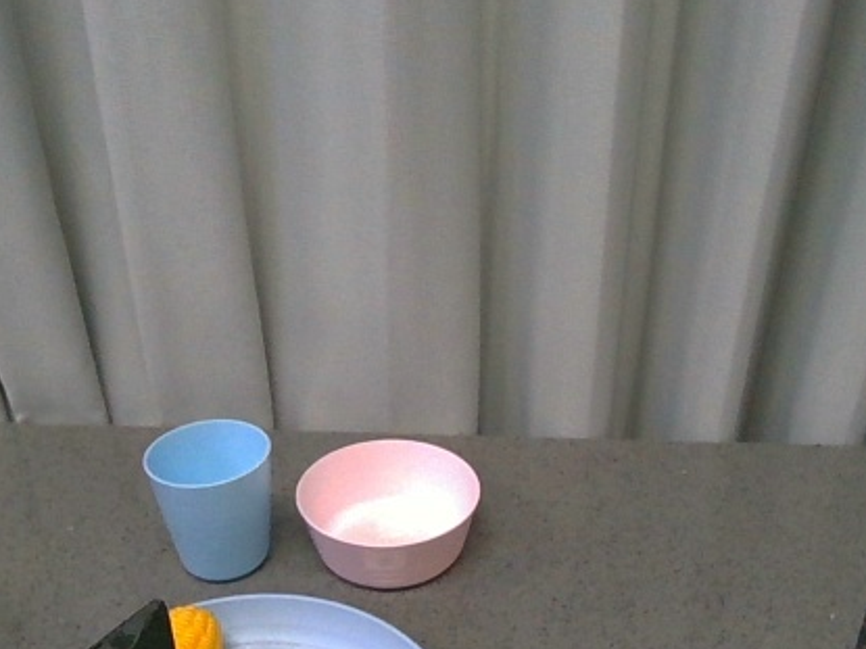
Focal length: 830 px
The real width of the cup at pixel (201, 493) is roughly 2.6 inches.
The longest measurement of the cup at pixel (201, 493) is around 4.0 inches.
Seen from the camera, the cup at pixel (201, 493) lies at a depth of 19.0 inches.
